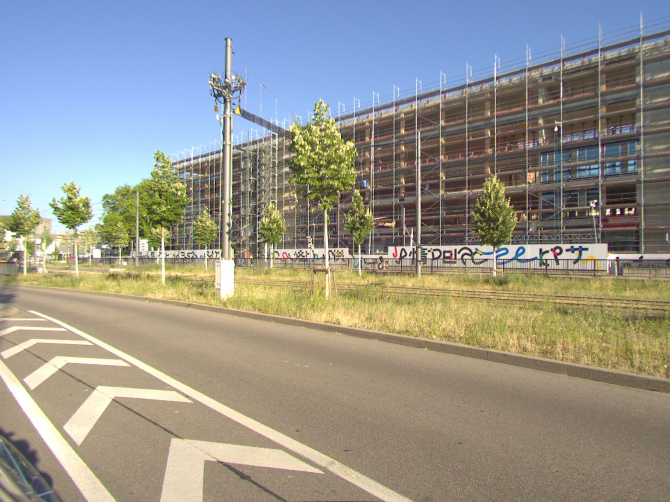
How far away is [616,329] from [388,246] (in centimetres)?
4340

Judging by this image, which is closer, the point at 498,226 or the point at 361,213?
the point at 498,226

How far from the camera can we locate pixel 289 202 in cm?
6405

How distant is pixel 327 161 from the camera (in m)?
12.8

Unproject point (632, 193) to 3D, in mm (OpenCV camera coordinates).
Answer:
(30731, -5730, 42686)

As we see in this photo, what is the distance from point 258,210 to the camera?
65298 millimetres

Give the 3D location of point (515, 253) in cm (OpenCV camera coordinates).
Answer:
(1579, 23, 3634)

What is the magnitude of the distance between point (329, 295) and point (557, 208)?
119 feet

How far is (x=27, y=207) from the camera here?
3169 centimetres

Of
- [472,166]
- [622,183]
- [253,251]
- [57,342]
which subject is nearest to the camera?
[57,342]

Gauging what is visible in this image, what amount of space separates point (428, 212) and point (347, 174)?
159 ft

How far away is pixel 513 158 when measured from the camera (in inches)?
1712

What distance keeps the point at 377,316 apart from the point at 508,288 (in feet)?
42.9

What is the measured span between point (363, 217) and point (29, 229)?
82.6 ft

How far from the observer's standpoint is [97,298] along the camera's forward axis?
1636cm

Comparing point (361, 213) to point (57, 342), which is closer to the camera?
point (57, 342)

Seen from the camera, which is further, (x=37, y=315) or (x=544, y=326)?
(x=37, y=315)

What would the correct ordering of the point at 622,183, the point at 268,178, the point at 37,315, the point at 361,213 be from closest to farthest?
1. the point at 37,315
2. the point at 361,213
3. the point at 622,183
4. the point at 268,178

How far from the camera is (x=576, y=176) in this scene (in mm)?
39467

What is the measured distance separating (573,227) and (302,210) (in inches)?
1441

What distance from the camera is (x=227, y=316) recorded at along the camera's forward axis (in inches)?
405

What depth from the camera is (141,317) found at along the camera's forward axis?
10344 millimetres

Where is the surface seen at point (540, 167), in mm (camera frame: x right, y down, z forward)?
(20493, -8108, 41248)
